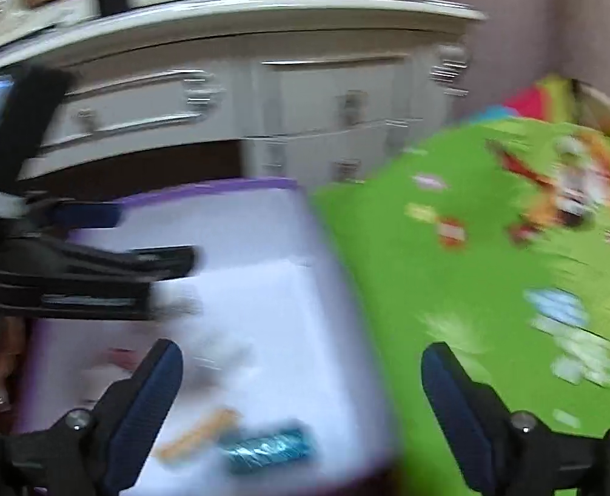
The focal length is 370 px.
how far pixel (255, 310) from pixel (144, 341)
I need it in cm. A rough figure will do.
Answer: 13
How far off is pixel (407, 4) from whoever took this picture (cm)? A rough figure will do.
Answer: 40
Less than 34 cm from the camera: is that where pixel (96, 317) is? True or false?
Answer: True
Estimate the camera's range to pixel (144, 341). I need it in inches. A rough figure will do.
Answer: 14
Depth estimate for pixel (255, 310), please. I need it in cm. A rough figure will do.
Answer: 40
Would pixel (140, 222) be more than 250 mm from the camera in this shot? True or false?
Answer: True
